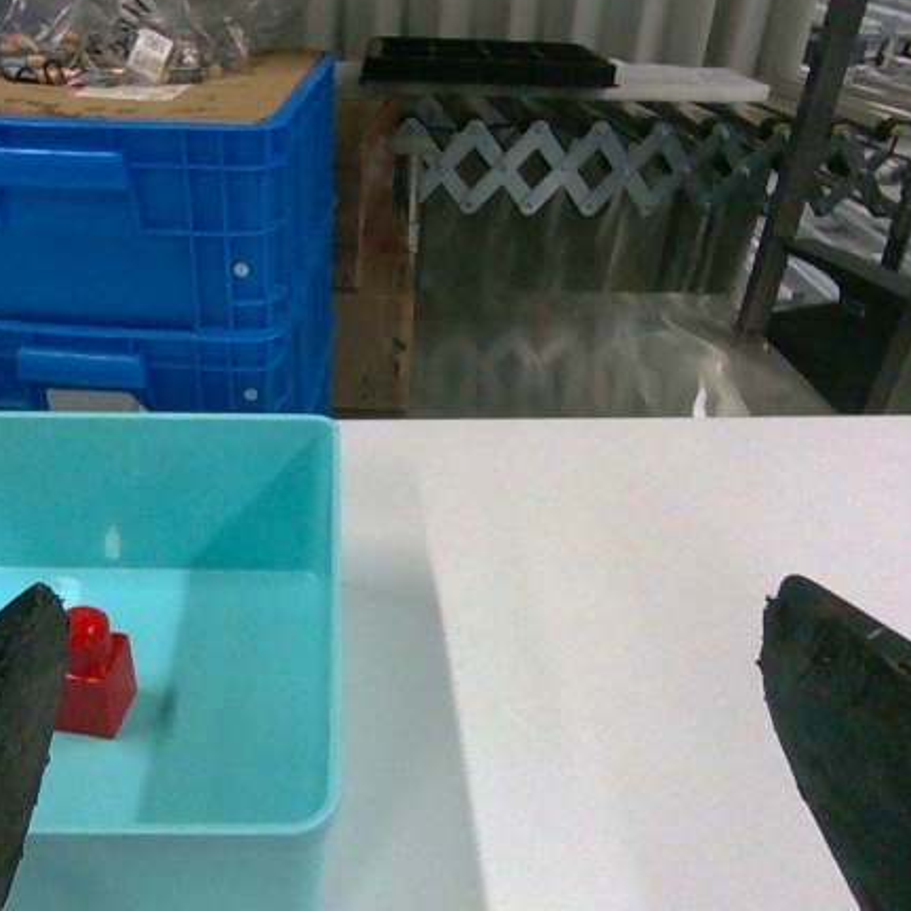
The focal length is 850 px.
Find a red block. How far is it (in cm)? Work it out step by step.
Position in the image: (102, 677)
Endpoints: (93, 734), (106, 616)
Apparent size = √((106 − 93)² + (734 − 616)²) = 119 px
Actual size ≈ 5.6 cm
Distance = focal length × actual size ÷ apparent size = 850 × 5.6 ÷ 119 = 40.0 cm
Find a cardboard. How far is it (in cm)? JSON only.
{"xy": [252, 93], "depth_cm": 73.6}
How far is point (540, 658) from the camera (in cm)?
43.6
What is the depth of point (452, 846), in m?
0.347
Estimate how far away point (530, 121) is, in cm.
146.8
